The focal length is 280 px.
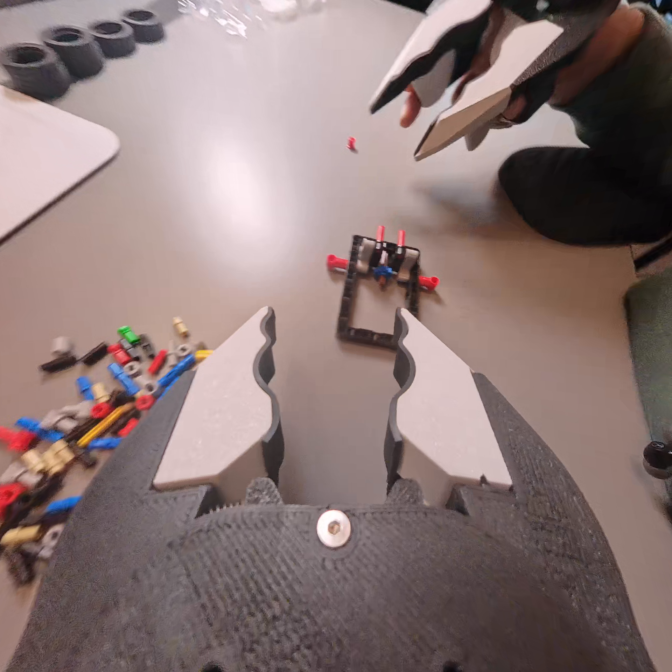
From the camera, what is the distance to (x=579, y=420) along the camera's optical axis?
0.193 metres

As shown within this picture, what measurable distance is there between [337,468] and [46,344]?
18.4cm

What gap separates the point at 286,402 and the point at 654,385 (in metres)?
0.255

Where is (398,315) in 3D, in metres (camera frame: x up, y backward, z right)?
(0.009, -0.126, 0.028)

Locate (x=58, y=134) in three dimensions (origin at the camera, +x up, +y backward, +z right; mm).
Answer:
(168, -234, -231)

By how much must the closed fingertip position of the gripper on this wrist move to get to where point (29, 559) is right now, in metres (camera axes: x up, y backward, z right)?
(-0.112, 0.029, -0.134)

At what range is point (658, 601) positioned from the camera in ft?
0.502

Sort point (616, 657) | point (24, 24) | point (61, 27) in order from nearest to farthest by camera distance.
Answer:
point (616, 657) → point (61, 27) → point (24, 24)

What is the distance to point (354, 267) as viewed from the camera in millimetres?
211

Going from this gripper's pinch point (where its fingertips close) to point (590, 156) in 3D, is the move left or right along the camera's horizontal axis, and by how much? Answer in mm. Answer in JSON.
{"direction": "right", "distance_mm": 280}

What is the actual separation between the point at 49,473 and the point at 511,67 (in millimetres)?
349

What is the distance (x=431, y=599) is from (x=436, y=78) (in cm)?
31.5

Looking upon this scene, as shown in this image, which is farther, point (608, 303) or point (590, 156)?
point (590, 156)

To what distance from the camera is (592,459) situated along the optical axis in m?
0.183

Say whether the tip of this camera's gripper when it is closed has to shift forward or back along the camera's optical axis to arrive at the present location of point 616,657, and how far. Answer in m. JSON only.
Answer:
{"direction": "back", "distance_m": 0.112}

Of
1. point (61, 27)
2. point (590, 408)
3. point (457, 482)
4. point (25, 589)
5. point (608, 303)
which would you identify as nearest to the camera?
point (457, 482)

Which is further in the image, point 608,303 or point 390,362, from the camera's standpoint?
point 608,303

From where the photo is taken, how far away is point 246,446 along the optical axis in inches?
2.69

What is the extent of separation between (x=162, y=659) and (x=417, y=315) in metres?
0.194

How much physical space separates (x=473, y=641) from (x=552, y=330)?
0.803 ft

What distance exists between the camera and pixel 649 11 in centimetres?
21.1

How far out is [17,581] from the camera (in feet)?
0.390

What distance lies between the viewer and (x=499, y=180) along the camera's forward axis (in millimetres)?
301

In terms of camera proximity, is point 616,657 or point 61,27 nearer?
point 616,657

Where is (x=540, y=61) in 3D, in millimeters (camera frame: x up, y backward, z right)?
(170, -175, 127)

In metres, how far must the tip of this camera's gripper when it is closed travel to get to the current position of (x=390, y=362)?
0.063

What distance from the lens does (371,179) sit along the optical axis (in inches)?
10.72
